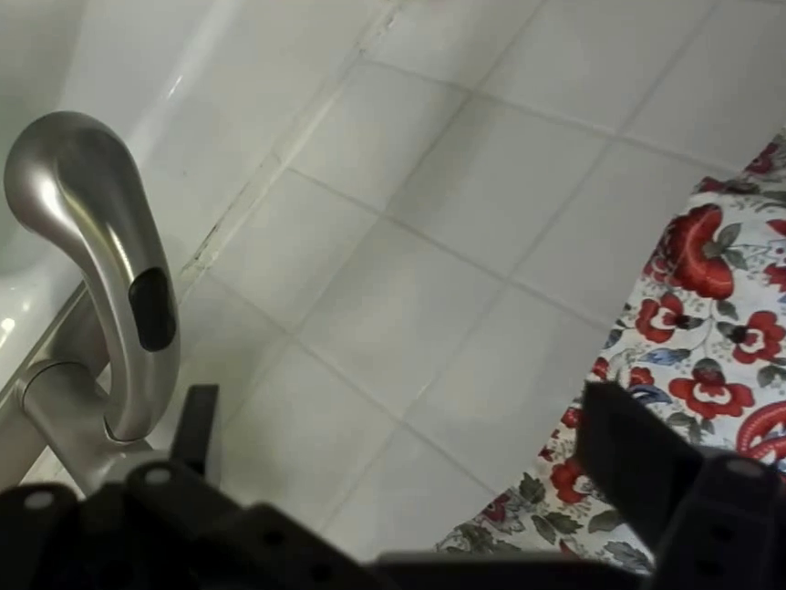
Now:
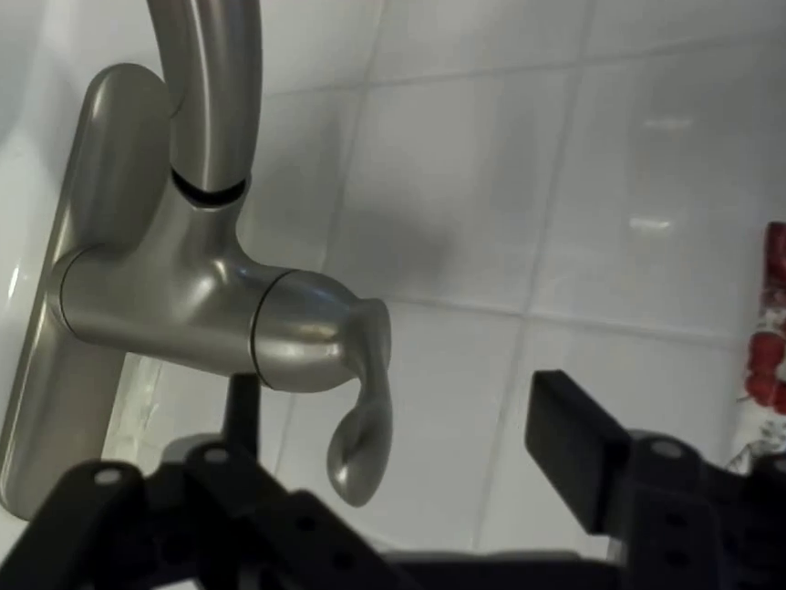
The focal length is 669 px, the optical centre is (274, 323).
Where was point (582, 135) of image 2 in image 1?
[378, 470]
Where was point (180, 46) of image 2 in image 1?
[118, 391]
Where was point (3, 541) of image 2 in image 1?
out of view
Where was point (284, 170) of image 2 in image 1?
[218, 356]
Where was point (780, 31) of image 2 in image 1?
[493, 487]
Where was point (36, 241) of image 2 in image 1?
[23, 344]
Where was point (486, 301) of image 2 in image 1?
hidden
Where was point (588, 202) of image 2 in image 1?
[360, 516]
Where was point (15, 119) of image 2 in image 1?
[43, 258]
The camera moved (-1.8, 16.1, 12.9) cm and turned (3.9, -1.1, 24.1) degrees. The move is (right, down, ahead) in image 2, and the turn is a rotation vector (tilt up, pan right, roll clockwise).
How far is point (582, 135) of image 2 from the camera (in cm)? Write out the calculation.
In image 1: (378, 470)
Lens distortion: small
Corrected for the turn = (378, 470) rotated by (-3.9, 1.1, -24.1) degrees = (454, 458)
Disparity in y = 458 - 135 = 323 px
Pixels from centre = 458 - 323 = 135 px
Depth = (focal length × move down - pixels from centre × move ahead) / disparity = (669 × 16.1 - 135 × 12.9) / 323 = (10770.9 - 1741.5) / 323 = 9029.4 / 323 = 28.0 cm
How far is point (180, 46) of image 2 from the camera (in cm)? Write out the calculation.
In image 1: (118, 391)
Lens distortion: small
Corrected for the turn = (118, 391) rotated by (-3.9, 1.1, -24.1) degrees = (180, 492)
Disparity in y = 492 - 46 = 446 px
Pixels from centre = 492 - 323 = 169 px
Depth = (focal length × move down - pixels from centre × move ahead) / disparity = (669 × 16.1 - 169 × 12.9) / 446 = (10770.9 - 2180.1) / 446 = 8590.8 / 446 = 19.3 cm
